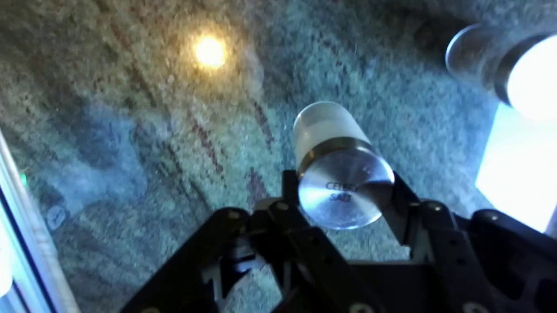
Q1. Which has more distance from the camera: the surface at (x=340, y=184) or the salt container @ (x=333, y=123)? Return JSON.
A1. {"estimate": "salt container @ (x=333, y=123)"}

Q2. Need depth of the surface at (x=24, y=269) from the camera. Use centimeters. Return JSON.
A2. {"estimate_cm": 42.1}

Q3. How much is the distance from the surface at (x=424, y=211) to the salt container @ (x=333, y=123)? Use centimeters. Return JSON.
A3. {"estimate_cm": 6.9}

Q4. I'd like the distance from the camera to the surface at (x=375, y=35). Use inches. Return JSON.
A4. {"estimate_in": 9.8}

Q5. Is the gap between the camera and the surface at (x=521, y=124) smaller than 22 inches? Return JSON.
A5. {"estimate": true}

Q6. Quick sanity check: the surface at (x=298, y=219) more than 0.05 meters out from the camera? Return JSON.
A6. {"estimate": true}

